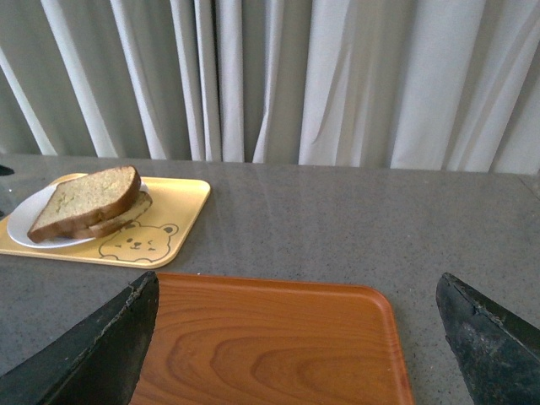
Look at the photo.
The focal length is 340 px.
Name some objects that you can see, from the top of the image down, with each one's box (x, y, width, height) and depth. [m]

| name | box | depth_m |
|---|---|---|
| white curtain | [0, 0, 540, 174] | 0.554 |
| bread slice | [27, 165, 114, 78] | 0.480 |
| yellow tray | [0, 177, 211, 92] | 0.502 |
| white plate | [7, 182, 141, 67] | 0.528 |
| bread slice | [65, 192, 88, 47] | 0.512 |
| brown wooden tray | [131, 273, 282, 132] | 0.350 |

